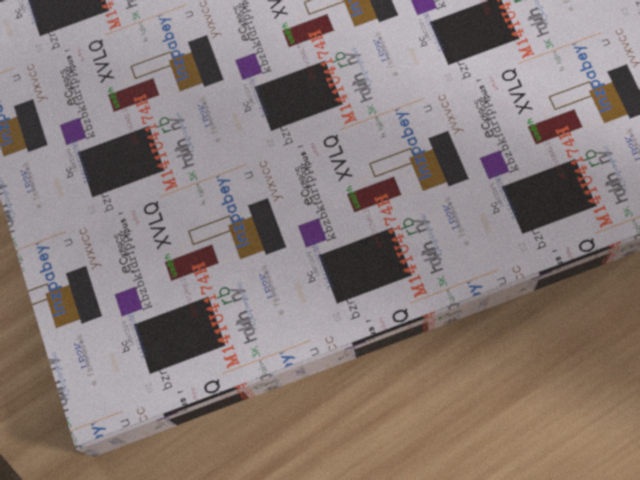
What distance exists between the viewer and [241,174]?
37.9 centimetres

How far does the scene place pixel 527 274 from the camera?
0.363 metres

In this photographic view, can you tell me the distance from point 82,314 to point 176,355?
33 millimetres

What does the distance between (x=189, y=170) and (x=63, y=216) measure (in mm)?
43

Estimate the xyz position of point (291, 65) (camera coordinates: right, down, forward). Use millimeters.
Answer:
(-9, -57, 389)

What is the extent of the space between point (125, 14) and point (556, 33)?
142 millimetres

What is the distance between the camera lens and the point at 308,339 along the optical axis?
363mm

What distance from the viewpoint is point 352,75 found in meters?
0.386

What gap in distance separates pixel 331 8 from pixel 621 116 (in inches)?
3.93

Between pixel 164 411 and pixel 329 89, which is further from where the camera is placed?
pixel 329 89

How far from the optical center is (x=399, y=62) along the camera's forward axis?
0.386m

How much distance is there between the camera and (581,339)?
0.377 m

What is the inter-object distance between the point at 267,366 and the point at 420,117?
0.093 meters

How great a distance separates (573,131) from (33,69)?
6.96 inches

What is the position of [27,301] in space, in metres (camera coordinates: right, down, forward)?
(-0.097, 0.020, 0.395)

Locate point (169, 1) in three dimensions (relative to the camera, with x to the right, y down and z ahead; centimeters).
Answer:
(-5.0, -7.9, 39.8)

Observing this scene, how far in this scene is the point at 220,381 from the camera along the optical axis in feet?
1.185

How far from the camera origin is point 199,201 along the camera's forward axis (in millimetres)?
378

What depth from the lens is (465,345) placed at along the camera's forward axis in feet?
1.245
